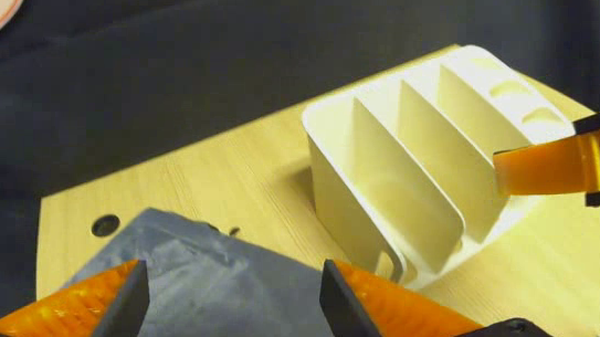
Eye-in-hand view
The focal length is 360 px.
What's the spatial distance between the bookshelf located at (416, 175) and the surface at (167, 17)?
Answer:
436 mm
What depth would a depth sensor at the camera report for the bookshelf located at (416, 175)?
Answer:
394 mm
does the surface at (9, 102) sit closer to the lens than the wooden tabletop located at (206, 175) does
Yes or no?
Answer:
Yes
